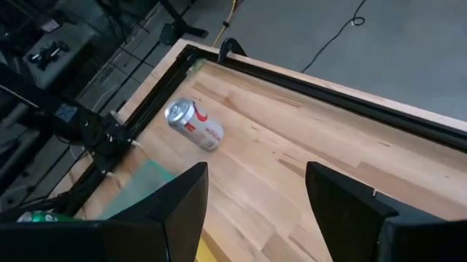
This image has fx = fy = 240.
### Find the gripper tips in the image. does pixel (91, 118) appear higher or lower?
higher

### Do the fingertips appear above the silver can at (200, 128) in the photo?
no

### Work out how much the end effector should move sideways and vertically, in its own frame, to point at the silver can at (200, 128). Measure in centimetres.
8.3 to the left, 9.8 down

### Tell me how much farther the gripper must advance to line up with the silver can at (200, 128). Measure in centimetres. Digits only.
32.9

